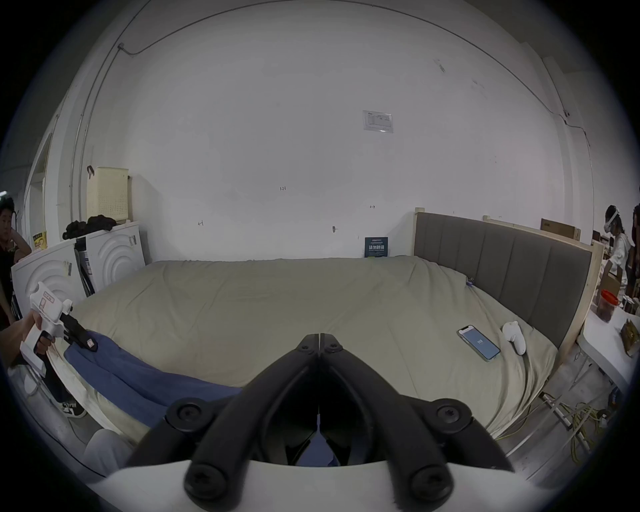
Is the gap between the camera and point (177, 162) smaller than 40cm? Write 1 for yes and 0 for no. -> 0
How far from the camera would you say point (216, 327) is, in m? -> 0.498m
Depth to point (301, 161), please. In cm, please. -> 115.8cm
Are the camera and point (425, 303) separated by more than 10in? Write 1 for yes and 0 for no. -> 1
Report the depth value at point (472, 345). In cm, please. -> 37.4cm
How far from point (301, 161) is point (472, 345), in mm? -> 1297mm
